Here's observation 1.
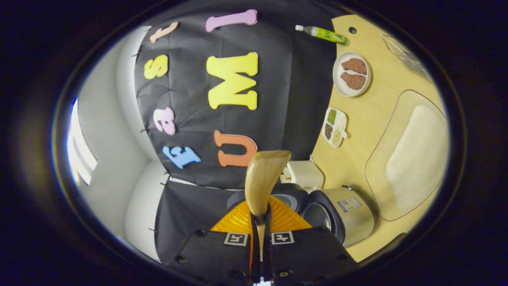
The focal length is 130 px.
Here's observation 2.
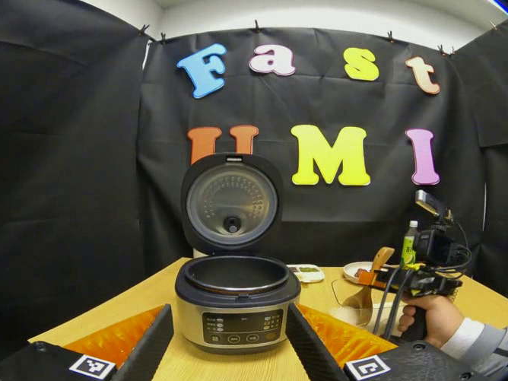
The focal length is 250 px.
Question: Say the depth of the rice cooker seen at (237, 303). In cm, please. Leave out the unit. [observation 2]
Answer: 32.1

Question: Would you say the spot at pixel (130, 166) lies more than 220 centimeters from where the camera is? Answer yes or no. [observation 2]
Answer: No

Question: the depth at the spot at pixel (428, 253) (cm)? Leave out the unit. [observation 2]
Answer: 26.9

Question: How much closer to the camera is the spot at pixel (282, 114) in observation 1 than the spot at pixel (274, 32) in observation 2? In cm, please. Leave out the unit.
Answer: 42.4

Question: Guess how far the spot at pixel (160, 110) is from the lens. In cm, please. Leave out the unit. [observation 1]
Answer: 71.6

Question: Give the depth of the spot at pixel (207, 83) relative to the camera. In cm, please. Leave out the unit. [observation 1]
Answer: 61.0

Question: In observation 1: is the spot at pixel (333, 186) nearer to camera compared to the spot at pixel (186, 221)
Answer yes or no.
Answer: Yes

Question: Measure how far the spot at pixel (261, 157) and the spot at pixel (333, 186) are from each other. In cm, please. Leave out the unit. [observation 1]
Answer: 57.6

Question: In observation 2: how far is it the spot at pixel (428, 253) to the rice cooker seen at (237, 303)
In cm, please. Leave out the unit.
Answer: 29.3

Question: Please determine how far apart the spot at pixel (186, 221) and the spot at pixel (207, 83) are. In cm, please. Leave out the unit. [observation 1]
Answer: 121.2

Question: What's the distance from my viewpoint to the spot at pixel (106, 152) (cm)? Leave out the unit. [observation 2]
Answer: 91.2

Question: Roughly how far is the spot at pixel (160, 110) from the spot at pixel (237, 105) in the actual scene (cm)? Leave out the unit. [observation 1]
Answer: 61.0

